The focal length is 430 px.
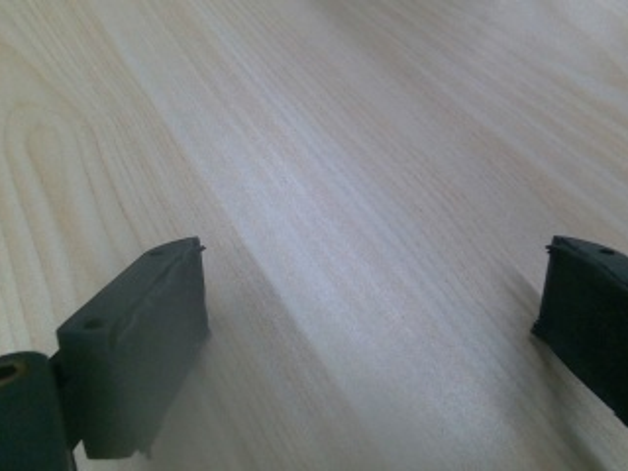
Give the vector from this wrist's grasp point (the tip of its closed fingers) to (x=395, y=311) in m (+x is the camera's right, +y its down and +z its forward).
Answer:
(0.010, 0.016, 0.015)

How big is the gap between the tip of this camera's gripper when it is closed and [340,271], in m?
0.02

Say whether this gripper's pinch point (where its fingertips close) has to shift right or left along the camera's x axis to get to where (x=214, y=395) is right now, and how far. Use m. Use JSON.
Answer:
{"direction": "left", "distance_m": 0.041}

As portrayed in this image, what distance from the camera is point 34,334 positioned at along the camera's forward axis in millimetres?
129

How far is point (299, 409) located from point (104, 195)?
0.327 feet

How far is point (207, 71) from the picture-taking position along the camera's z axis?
0.18 m

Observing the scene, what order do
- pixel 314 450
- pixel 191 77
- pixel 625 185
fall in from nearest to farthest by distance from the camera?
pixel 314 450 < pixel 625 185 < pixel 191 77

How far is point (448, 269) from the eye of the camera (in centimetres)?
13.3

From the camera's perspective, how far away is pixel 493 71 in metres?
0.18

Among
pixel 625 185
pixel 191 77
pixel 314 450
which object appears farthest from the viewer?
pixel 191 77

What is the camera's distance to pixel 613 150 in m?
0.15

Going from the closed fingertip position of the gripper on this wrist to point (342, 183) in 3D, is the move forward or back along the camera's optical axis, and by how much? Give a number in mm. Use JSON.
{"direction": "forward", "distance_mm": 39}

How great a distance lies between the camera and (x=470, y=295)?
0.421ft

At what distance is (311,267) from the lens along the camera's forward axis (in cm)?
13.5

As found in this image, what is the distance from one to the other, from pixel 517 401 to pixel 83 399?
0.10 m

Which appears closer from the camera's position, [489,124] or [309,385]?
[309,385]

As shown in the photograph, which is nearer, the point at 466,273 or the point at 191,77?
the point at 466,273

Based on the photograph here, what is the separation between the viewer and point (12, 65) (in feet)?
0.62

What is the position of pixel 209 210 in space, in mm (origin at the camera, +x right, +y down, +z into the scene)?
(-36, -8, 148)

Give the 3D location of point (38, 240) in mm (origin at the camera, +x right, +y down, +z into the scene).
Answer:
(-91, 2, 145)

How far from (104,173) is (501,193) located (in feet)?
0.47

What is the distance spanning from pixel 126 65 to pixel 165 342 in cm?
15.1

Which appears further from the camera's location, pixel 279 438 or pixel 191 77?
pixel 191 77

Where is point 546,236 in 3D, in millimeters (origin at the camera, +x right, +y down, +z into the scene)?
(77, 0, 137)

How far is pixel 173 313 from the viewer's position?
0.08 m

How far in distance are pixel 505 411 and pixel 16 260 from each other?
0.15 meters

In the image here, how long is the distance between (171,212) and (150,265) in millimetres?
69
